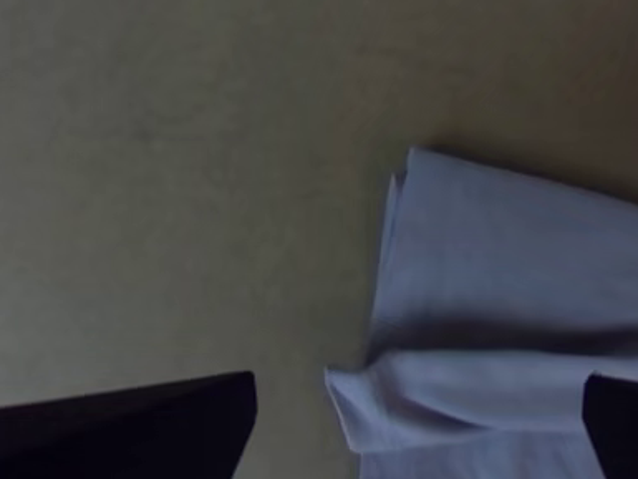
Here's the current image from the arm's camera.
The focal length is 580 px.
depth of the surface at 415,65
Answer:
It's roughly 10.4 in from the lens.
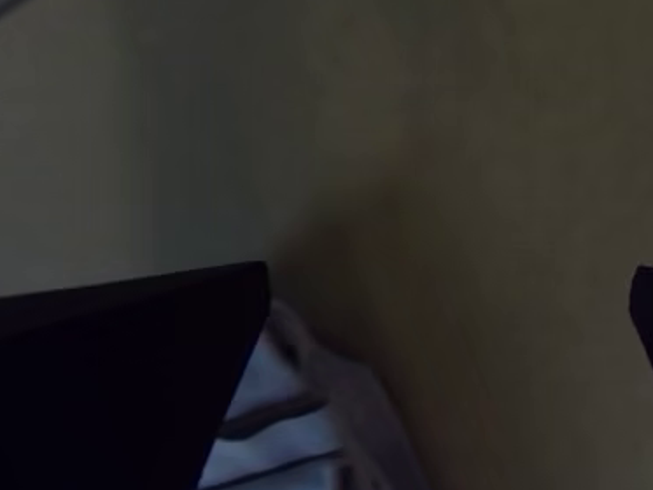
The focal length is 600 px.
depth of the surface at 86,161
Answer:
It's roughly 10.9 in from the lens.
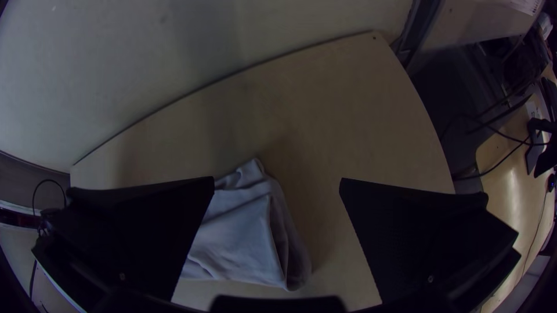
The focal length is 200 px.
depth of the surface at 197,192
Answer:
It's roughly 3.4 in from the lens.
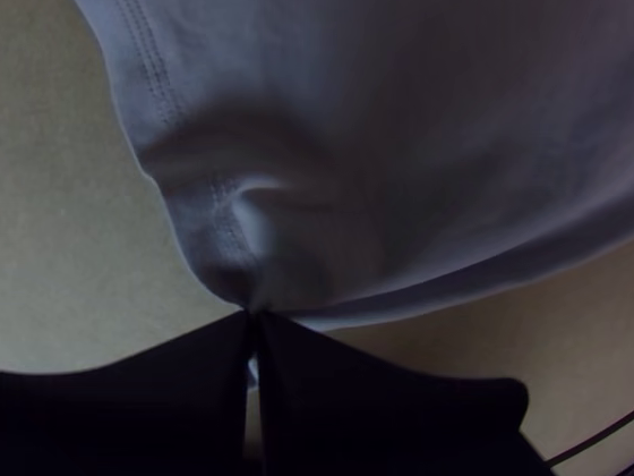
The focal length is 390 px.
depth of the surface at 567,130
Answer:
It's roughly 4.5 in from the lens.
